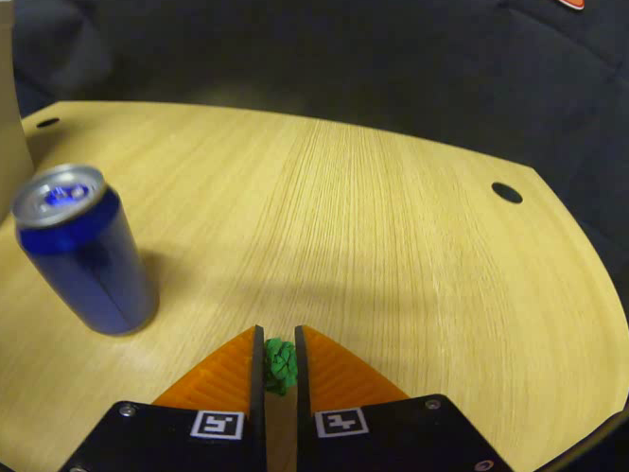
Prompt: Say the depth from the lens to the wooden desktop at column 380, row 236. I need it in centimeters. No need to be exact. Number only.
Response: 29

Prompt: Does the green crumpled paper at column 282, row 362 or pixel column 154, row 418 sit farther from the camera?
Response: green crumpled paper at column 282, row 362

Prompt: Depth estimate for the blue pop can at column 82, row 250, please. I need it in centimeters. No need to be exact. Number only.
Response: 11

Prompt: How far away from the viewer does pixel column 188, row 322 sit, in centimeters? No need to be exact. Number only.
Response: 19

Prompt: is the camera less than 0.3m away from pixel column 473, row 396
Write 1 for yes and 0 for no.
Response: 1

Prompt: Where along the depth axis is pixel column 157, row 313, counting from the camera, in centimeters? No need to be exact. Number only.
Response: 19

